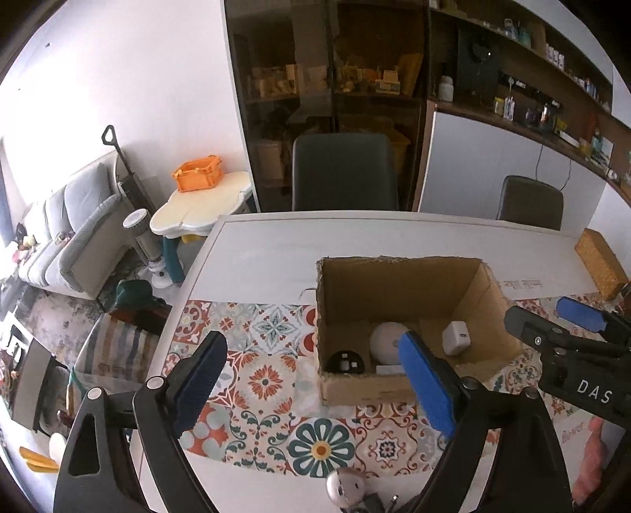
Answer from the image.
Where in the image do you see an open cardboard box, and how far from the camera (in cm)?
(398, 276), 31 cm
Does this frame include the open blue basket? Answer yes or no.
no
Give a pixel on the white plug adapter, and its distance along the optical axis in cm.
(456, 338), 30 cm
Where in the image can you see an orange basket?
(197, 178)
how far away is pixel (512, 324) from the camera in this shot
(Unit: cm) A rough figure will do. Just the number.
12
